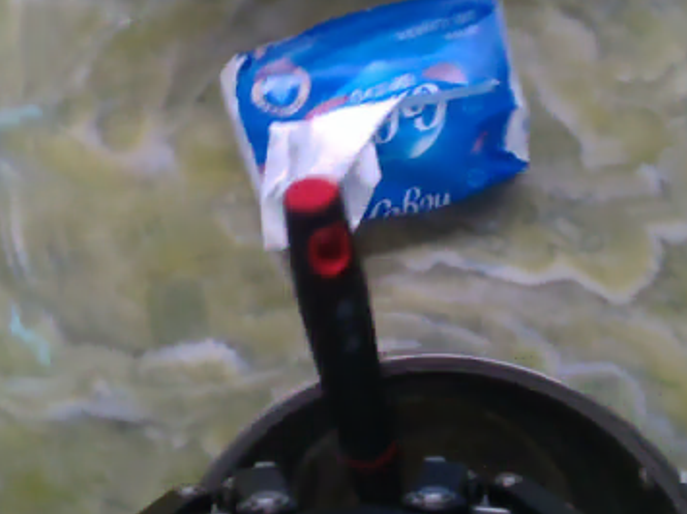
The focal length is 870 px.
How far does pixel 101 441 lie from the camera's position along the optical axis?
1.624 feet

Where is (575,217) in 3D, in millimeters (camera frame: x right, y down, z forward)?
(128, -22, 477)

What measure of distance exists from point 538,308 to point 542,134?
0.096 metres

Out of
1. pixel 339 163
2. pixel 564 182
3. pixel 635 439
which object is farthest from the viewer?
pixel 564 182

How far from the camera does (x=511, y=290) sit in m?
0.481

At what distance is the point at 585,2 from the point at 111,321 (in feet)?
1.031

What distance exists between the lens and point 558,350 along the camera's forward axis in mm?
481

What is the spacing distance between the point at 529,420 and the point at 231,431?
0.545 ft

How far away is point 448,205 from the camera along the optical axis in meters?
0.480

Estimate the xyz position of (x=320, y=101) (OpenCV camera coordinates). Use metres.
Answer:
(-0.012, -0.079, 0.441)

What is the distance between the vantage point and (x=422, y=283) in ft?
1.584

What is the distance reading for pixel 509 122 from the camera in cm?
43.9

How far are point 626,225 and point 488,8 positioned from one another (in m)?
0.141

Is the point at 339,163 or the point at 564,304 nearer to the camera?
the point at 339,163

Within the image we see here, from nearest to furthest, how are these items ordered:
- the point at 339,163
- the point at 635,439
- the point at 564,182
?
1. the point at 635,439
2. the point at 339,163
3. the point at 564,182

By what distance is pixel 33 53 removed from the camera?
485mm

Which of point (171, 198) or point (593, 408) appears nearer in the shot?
point (593, 408)

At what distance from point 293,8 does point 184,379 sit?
8.42 inches

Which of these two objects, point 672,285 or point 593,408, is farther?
point 672,285

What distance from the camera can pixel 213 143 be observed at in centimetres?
48.4

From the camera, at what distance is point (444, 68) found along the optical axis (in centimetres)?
43.5

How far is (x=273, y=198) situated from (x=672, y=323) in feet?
0.750

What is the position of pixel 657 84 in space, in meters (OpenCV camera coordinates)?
(0.171, -0.094, 0.471)
